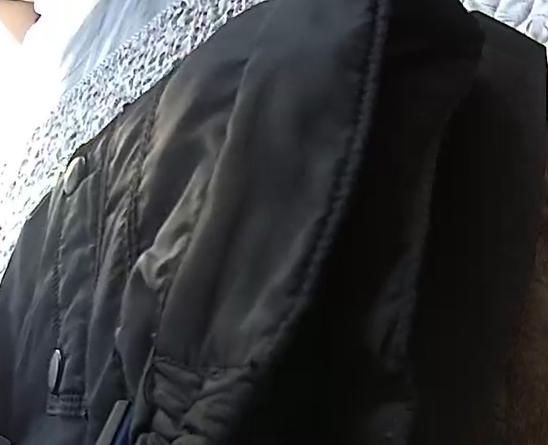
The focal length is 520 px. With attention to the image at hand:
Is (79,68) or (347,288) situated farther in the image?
(79,68)

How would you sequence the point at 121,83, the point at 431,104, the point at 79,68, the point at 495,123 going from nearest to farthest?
the point at 431,104 → the point at 495,123 → the point at 121,83 → the point at 79,68

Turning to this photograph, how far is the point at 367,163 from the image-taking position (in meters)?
0.100

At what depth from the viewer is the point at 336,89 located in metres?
0.106

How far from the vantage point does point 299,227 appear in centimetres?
9.7

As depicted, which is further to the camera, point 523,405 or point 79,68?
point 79,68

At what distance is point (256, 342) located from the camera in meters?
0.089

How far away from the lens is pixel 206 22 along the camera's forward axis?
47.3 cm

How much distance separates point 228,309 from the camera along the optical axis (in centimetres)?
9.8

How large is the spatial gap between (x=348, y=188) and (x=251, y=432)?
48mm

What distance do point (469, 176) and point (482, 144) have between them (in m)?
0.011

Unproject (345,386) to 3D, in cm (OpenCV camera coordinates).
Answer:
(1.4, 3.0, 9.2)

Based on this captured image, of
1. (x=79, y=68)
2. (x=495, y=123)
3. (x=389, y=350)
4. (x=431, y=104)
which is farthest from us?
(x=79, y=68)

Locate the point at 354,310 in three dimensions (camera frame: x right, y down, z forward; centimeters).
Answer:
(1.5, 1.6, 9.5)

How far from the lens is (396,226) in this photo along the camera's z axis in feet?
0.325

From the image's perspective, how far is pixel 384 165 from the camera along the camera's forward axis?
0.338 ft

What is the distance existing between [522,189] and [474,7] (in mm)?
138

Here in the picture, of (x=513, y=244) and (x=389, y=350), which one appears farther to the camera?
(x=513, y=244)

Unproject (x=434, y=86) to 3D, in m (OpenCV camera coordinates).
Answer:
(0.037, -0.032, 0.113)

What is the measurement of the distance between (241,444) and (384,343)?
1.24 inches

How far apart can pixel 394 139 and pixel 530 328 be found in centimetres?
7.1

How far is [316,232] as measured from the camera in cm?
9.4

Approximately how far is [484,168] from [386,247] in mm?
48
